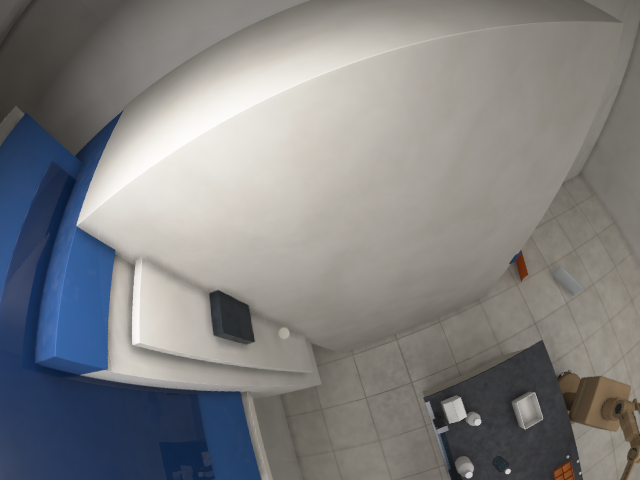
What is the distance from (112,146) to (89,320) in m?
0.466

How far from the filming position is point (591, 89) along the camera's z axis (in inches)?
18.86

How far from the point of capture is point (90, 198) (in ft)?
1.650

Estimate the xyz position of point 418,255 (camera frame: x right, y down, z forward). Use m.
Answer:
(0.392, 0.062, 1.074)

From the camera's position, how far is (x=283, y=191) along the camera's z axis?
0.594 meters

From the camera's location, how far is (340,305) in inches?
52.13

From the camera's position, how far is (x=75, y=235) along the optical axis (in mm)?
466

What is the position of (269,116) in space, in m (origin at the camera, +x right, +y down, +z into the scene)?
(-0.084, -0.205, 0.434)

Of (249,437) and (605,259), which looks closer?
(249,437)

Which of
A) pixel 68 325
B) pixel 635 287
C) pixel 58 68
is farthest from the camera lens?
pixel 635 287

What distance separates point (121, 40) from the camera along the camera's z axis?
689 millimetres

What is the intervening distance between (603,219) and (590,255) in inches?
23.60

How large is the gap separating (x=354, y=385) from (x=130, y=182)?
101.55 inches

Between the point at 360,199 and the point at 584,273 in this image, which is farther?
the point at 584,273

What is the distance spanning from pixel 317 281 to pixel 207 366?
0.489 metres

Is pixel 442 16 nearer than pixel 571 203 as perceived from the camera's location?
Yes

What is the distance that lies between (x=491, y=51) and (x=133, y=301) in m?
0.964

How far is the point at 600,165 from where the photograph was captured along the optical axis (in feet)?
6.741

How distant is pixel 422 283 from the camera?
140.2 centimetres

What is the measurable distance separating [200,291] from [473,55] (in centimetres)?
96.0

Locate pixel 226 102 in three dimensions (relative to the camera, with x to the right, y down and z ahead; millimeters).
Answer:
(-168, -247, 446)

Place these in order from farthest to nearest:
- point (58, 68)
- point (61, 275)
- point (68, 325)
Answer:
point (58, 68)
point (61, 275)
point (68, 325)

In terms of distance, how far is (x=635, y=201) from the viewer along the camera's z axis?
64.57 inches
